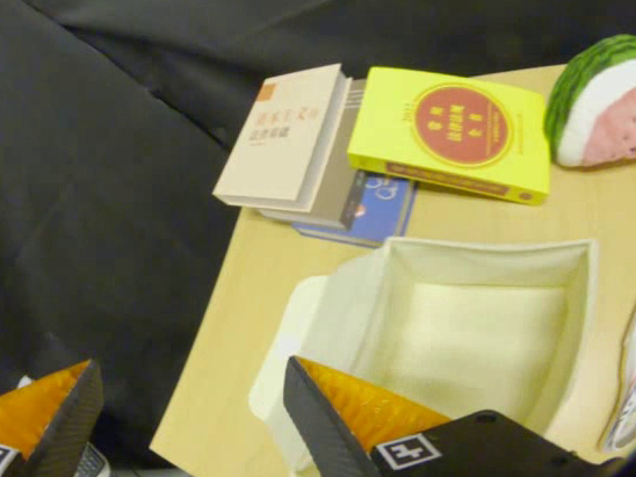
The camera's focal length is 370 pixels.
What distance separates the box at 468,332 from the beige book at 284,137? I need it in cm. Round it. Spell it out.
forty centimetres
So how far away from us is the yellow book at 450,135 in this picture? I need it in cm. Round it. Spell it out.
forty-five centimetres
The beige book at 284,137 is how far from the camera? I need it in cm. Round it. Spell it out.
fifty-five centimetres
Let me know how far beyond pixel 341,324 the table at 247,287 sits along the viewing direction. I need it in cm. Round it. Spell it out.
twenty-three centimetres
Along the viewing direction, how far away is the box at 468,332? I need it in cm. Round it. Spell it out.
forty centimetres
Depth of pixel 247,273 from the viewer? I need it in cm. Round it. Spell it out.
sixty-one centimetres
